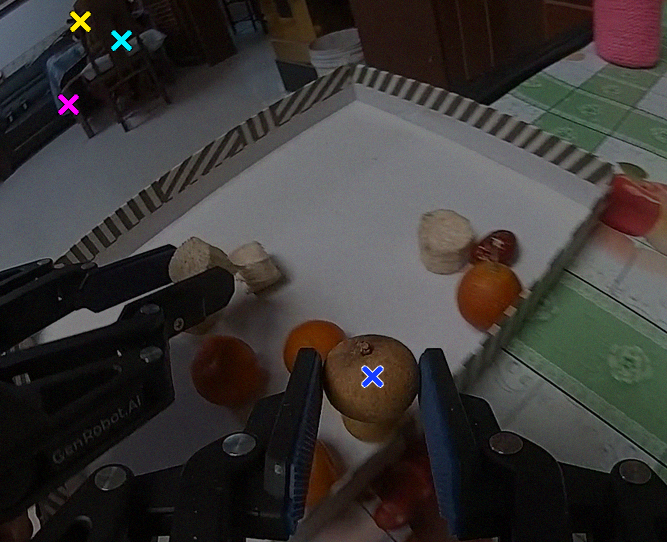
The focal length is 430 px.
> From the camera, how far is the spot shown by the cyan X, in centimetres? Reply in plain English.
Roughly 246.7 centimeters.
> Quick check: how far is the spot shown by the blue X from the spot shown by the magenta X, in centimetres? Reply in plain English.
I get 382.7 centimeters.
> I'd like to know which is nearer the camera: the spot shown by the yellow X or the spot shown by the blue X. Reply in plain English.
It looks like the spot shown by the blue X is nearer.
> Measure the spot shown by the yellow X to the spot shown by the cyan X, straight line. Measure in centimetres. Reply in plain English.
Approximately 36.1 centimeters.
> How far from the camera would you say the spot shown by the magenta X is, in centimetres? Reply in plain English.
That's 289.4 centimeters.
